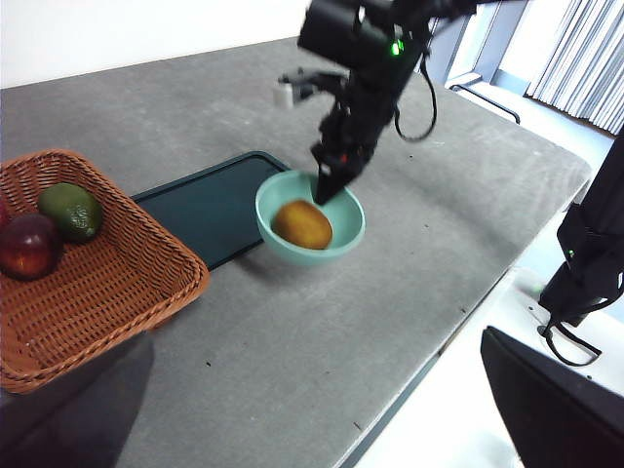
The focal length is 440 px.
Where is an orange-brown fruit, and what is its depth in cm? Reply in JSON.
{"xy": [302, 225], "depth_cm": 51.6}
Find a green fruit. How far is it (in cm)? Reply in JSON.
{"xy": [69, 211], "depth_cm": 48.0}
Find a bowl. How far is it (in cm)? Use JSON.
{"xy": [335, 248], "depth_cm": 51.7}
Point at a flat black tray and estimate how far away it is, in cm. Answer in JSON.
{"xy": [211, 205], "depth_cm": 61.6}
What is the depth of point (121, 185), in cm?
61.4
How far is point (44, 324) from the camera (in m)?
0.431
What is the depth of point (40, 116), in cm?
69.5
